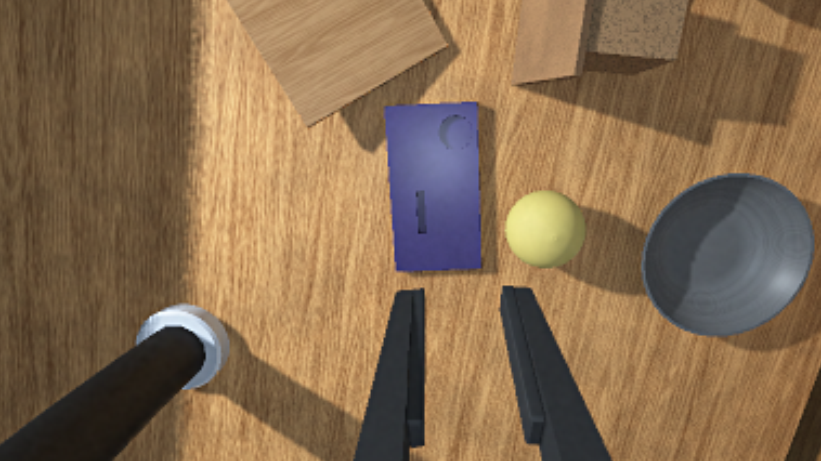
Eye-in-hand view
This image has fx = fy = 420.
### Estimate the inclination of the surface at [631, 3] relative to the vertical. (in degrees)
90

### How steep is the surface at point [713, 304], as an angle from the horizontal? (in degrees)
38

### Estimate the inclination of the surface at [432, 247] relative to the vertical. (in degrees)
90

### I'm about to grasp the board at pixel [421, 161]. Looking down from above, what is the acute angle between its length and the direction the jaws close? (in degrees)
89

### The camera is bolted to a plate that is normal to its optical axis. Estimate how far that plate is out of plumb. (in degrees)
77

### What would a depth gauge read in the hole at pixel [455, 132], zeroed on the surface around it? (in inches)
0.2

